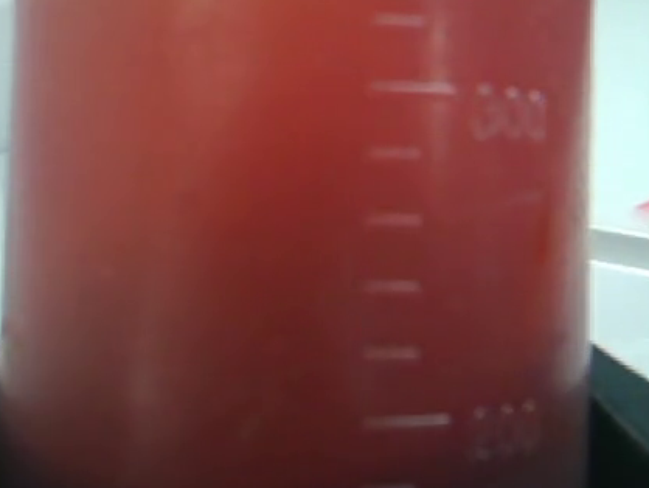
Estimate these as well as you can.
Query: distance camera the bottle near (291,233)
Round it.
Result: about 7 centimeters
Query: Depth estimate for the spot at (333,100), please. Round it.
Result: about 7 centimeters
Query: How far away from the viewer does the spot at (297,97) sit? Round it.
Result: about 7 centimeters
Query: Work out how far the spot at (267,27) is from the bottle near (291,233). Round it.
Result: about 2 centimeters
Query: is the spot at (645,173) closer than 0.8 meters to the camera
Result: yes
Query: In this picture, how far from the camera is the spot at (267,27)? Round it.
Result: about 7 centimeters
